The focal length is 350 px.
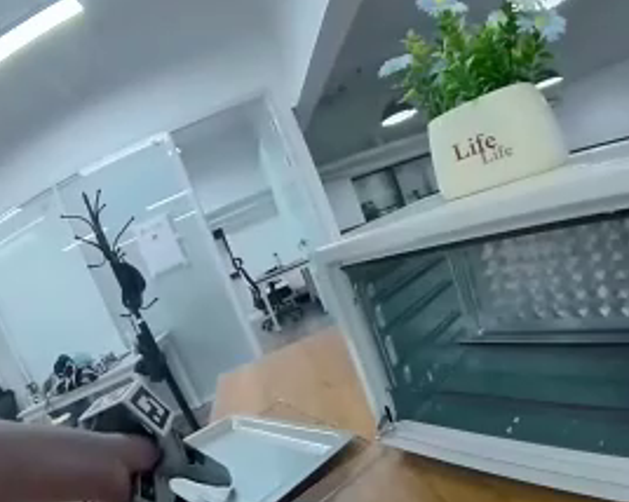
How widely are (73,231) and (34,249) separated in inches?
17.88

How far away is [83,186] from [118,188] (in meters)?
0.34

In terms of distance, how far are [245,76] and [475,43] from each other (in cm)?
325.5

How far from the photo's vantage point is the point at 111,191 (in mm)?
2969

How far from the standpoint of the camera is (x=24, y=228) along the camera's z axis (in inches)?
109.05

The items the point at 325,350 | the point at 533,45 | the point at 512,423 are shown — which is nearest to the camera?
the point at 533,45

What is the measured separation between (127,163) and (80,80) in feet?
2.89

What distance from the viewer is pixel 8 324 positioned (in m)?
2.68

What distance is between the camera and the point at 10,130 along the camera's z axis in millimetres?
2642

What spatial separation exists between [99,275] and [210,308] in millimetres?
1073

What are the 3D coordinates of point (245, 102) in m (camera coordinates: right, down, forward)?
(-0.603, -1.365, 3.161)

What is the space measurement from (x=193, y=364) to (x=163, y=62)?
2779 millimetres

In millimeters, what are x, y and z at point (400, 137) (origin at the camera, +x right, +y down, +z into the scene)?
(1293, -1746, 5395)

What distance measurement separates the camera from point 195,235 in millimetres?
3142

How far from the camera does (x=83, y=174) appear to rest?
9.545 ft

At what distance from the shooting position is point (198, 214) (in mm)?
3161

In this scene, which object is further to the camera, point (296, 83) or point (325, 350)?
point (296, 83)

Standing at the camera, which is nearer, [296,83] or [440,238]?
[440,238]

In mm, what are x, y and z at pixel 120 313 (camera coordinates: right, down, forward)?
(-1792, 521, 2952)

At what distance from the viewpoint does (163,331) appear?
299.8 centimetres

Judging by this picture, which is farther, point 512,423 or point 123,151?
point 123,151

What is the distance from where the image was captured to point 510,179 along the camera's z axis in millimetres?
289

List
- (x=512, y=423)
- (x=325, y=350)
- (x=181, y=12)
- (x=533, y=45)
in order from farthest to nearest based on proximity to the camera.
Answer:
(x=181, y=12) → (x=325, y=350) → (x=512, y=423) → (x=533, y=45)
